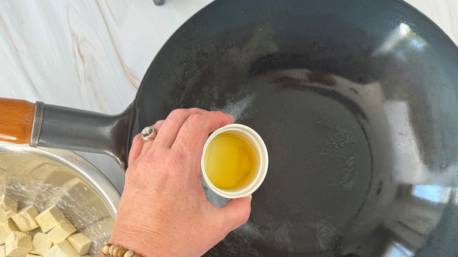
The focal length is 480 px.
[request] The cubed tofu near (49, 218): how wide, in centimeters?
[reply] Probably around 2.3 centimeters.
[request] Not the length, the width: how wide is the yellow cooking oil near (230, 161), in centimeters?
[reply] I'd estimate 5.3 centimeters.
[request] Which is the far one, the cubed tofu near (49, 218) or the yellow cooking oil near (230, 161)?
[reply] The cubed tofu is further away.
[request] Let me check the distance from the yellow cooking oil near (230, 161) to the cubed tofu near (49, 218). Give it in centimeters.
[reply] About 26.8 centimeters apart.
